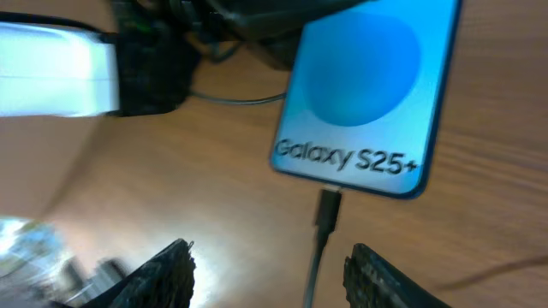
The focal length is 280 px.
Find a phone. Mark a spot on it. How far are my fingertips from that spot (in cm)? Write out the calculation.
Where the fingertips would meet: pixel (270, 255), depth ≈ 9.5 cm
Phone: pixel (354, 141), depth ≈ 12.3 cm
Forward = object depth − fingertip depth = 12.3 − 9.5 = 2.8 cm
Right of the fingertips ≈ 3.7 cm
Down from the fingertips ≈ -4.0 cm
Distance = √(forward² + right² + down²) = √(2.8² + 3.7² + (-4.0)²) = 6.1 cm
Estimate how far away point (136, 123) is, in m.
0.67
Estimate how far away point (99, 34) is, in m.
0.19
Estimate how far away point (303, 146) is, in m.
0.14
